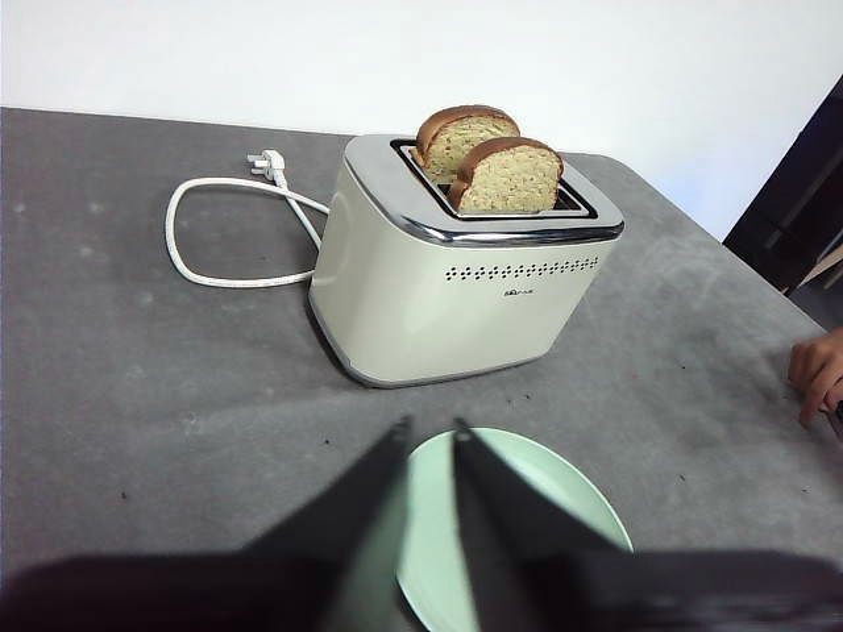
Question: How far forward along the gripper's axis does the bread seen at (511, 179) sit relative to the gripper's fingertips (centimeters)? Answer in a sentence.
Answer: The forward distance from the fingertips along the gripper's pointing direction to the bread seen at (511, 179) is 37.3 cm.

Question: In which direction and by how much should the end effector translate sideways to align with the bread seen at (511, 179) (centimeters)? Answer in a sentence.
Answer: The lateral offset of the bread seen at (511, 179) from the gripper fingertips is 6.5 cm right.

